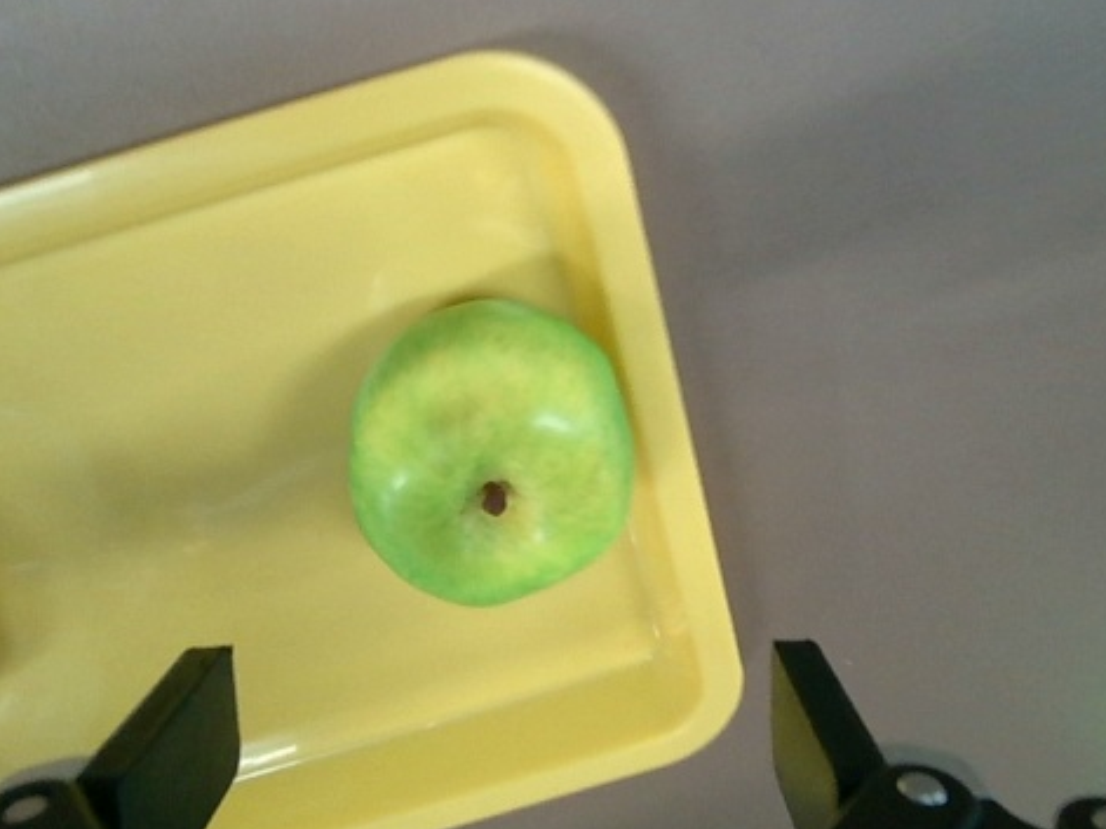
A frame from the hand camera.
What is the true 3D distance from the apple at (491, 452) to the tray at (160, 301) (mm)?

That's roughly 114mm.

